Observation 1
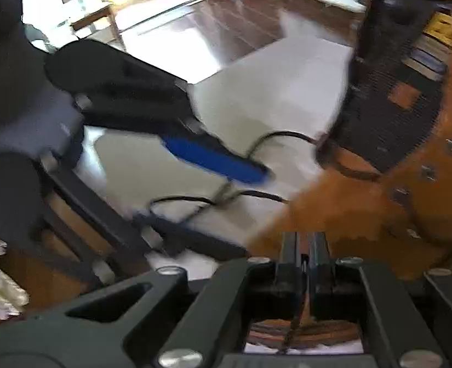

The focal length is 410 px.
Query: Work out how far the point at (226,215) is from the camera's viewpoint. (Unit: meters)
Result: 0.350 m
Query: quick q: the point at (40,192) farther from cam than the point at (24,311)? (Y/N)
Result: N
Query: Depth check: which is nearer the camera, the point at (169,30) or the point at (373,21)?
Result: the point at (373,21)
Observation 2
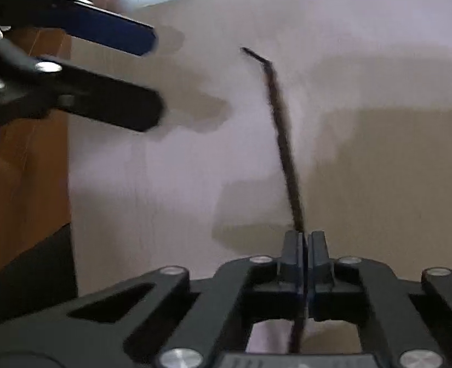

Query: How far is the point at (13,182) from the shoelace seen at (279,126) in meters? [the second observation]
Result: 1.040 m
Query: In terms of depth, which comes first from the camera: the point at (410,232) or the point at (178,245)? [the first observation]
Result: the point at (178,245)
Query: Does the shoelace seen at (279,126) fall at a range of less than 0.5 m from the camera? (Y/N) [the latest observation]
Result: Y
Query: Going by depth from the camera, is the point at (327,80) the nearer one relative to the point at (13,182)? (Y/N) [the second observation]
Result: Y
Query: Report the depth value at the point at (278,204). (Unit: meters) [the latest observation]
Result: 0.189 m
